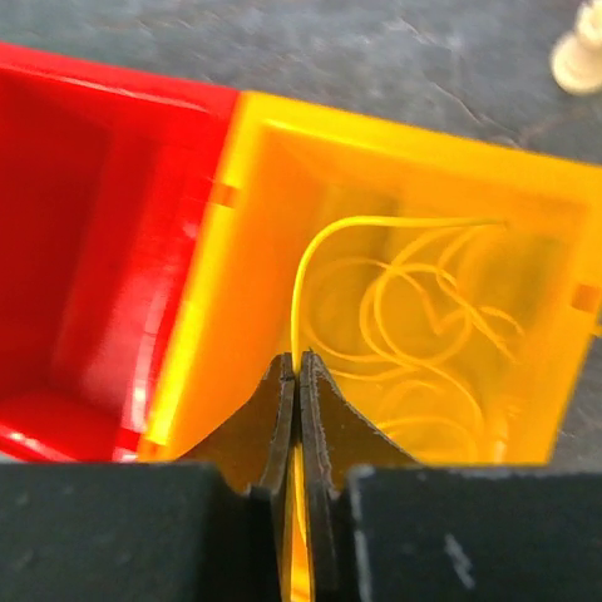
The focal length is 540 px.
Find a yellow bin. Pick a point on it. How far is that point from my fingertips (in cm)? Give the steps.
Where the fingertips would meet: at (298, 365), depth ≈ 14.9 cm
Yellow bin: at (452, 235), depth ≈ 22.3 cm
Ahead = object depth - fingertip depth = 22.3 - 14.9 = 7.4 cm
Right of the fingertips ≈ 6.3 cm
Down from the fingertips ≈ -4.5 cm
Straight-line distance = √(ahead² + right² + down²) = √(7.4² + 6.3² + (-4.5)²) = 10.7 cm
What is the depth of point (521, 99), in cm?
22.4
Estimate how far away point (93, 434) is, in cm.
25.6
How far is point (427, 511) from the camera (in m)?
0.032
